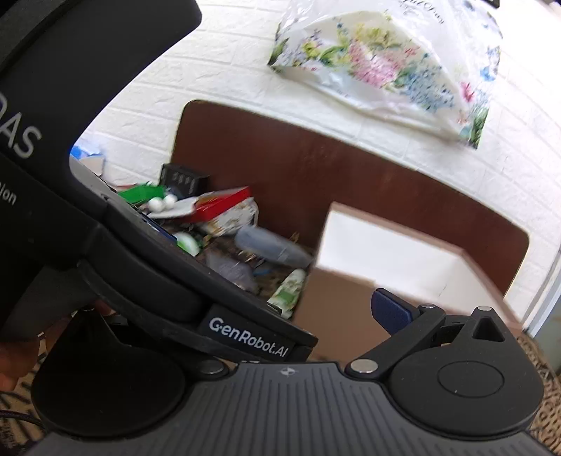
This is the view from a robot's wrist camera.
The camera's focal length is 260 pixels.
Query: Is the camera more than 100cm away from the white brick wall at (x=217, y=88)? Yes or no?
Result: no
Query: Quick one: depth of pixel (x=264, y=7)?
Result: Roughly 41.5cm from the viewpoint.
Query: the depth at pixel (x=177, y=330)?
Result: Around 6.2cm.
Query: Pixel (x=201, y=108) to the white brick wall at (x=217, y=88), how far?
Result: approx 5.7cm
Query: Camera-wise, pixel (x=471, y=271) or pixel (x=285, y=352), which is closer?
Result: That would be pixel (x=285, y=352).
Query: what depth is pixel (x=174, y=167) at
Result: I'd say 51.4cm.
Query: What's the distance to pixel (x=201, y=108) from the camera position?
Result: 49.5cm from the camera.
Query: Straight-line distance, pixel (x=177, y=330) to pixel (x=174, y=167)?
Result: My estimate is 52.4cm.
